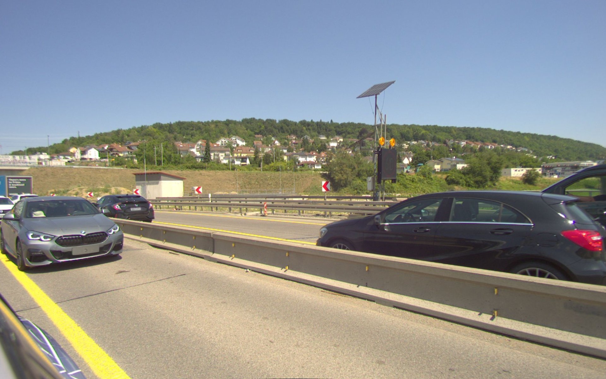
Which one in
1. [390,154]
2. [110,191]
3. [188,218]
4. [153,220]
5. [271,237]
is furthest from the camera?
[110,191]

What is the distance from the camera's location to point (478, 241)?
3879mm

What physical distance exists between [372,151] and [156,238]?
10120 mm

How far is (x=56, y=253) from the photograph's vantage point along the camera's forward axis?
22.4 ft

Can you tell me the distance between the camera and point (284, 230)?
12166mm

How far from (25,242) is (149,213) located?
21.8 feet

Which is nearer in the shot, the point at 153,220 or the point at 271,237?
the point at 271,237

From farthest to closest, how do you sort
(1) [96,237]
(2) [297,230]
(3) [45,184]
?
(3) [45,184] > (2) [297,230] > (1) [96,237]

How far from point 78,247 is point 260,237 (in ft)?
16.4

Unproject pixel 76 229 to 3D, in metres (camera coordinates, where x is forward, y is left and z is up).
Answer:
(7.12, 5.01, -0.91)

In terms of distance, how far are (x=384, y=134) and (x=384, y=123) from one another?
0.50 m

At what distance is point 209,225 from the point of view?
14.9 metres

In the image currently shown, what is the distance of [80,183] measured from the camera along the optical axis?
80.0m

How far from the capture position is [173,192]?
170ft

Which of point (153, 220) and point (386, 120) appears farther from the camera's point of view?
point (386, 120)

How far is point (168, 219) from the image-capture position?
1881cm

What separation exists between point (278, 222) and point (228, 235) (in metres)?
4.53

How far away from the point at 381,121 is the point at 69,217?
12106 mm

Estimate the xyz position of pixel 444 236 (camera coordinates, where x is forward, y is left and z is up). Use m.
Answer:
(4.27, -1.99, -0.63)

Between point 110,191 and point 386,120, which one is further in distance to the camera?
point 110,191

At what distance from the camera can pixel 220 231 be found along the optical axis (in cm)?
1205

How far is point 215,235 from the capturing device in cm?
1097

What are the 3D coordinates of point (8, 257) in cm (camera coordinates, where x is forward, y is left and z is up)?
(714, 656, -152)
